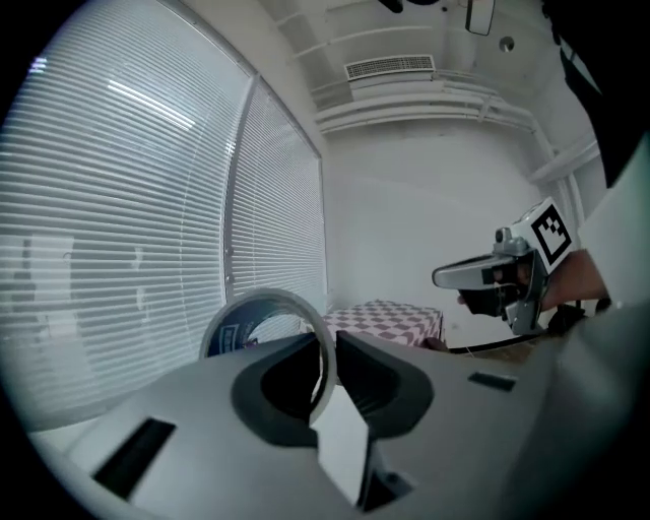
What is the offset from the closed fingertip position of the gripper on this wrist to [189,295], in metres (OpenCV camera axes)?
(-0.427, 0.053, 0.266)

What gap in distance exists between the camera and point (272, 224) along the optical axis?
77.8 centimetres

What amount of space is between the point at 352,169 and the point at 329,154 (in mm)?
360

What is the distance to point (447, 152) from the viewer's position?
123.4 cm

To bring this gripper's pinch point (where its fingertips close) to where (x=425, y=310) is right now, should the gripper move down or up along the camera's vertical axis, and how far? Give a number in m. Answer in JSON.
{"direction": "down", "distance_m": 0.286}

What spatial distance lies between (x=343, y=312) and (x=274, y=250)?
0.689 metres

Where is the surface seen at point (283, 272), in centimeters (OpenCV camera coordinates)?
(-23.9, 6.9, 86.6)

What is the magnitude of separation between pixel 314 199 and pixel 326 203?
0.255m

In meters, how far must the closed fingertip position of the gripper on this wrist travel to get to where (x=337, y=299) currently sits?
1.545

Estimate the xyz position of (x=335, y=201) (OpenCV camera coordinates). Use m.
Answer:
(0.115, -0.652, 1.616)

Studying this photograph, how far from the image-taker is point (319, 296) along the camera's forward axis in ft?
4.243

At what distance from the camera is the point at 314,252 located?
1241 mm

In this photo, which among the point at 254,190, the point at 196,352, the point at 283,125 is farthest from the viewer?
the point at 283,125

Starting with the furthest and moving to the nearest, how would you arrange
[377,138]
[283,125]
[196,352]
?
[377,138], [283,125], [196,352]

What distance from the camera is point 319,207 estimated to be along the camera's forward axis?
1.345 metres

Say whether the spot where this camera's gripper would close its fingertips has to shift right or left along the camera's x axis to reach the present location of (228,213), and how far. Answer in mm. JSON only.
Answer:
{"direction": "left", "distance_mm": 377}

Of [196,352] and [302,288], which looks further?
[302,288]

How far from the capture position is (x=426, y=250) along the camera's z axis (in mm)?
1354

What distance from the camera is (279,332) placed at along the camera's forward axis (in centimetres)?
79.4

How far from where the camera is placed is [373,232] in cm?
150.7

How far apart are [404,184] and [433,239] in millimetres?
638

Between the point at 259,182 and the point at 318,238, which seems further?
the point at 318,238

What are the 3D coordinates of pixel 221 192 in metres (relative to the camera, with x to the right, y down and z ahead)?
(-0.389, -0.258, 0.485)

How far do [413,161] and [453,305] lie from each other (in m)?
1.564

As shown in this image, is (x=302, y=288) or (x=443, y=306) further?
(x=443, y=306)

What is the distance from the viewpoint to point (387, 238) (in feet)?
4.809

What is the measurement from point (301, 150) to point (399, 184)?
1038 mm
